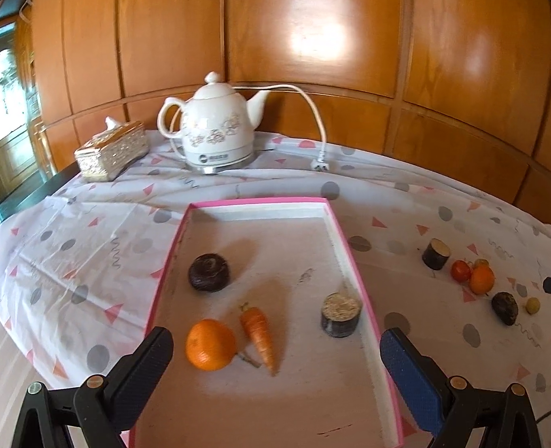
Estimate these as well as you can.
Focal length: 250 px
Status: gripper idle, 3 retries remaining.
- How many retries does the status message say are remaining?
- 3 retries
- Could you figure out which of the white tablecloth seen at (x=76, y=232) and the pink-edged cardboard tray seen at (x=262, y=398) is farther away?
- The white tablecloth
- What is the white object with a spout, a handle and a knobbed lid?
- It is a teapot-shaped kettle.
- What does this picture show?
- A table with a patterned cloth holds a shallow tray of small fruit- and vegetable-like items, with a white teapot-shaped kettle, a tissue box and more small items around it, and black gripper parts in the foreground.
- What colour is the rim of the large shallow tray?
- Pink
- Guess how far the glazed ceramic kettle seen at (x=217, y=131) is from the lens.
- 42.9 centimetres
